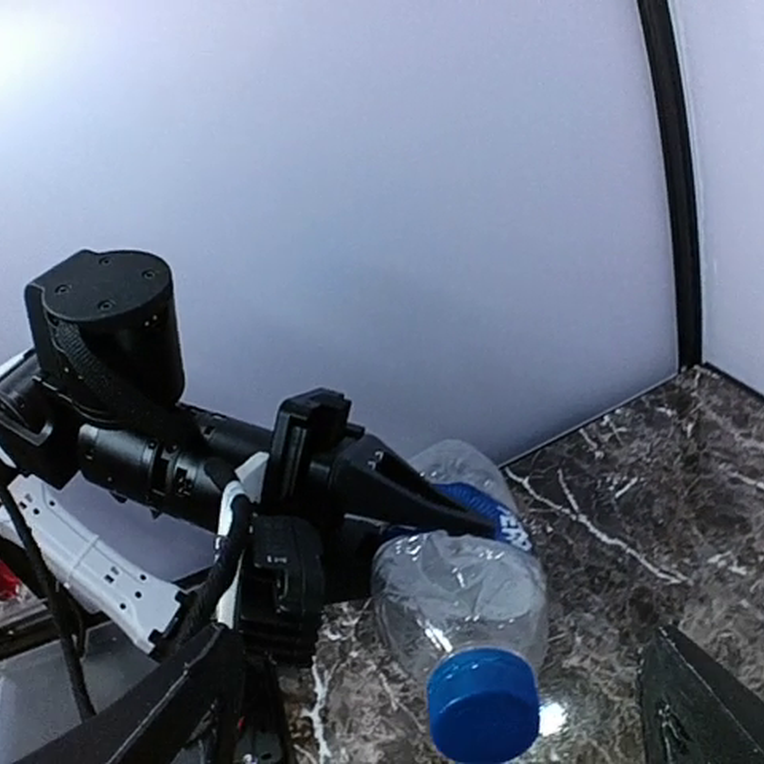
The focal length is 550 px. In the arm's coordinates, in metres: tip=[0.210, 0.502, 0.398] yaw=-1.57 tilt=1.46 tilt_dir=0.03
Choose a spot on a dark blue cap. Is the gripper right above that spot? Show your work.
Dark blue cap: at (483, 705)
Spot straight below the gripper: (488, 738)
Error right in the picture ≈ 0.001 m
Error up in the picture ≈ 0.007 m
Picture right, in the arm's axes = (cos(yaw), sin(yaw)) = (cos(-1.57), sin(-1.57)) = (0.001, -1.000)
Picture up, in the arm's axes = (-sin(yaw), cos(yaw)) = (1.000, 0.001)
Move = error right × picture right + error up × picture up = 0.001 × (0.001, -1.000) + 0.007 × (1.000, 0.001) = (0.007, -0.001) m
Target = tip + move = (0.210, 0.502) + (0.007, -0.001) = (0.217, 0.501) m
Length of the move = √(0.007² + (-0.001)²) = 0.007 m
Lined up (within 0.02 m)? 0.007 < 0.02, so yes
